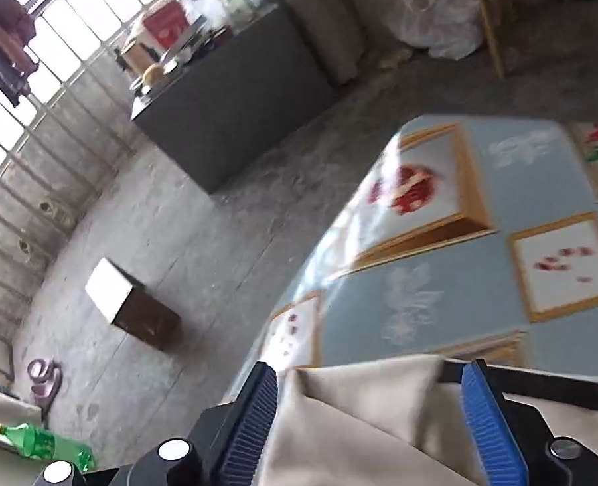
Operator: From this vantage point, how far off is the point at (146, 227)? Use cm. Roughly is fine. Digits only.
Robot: 159
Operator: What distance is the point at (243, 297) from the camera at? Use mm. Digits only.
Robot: 1045
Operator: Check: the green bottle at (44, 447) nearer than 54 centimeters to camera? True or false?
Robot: false
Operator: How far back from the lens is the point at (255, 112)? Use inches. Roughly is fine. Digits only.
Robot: 51
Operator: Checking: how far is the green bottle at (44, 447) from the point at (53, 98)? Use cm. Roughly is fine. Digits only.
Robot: 185
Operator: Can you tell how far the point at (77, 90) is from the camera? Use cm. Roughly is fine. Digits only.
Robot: 202
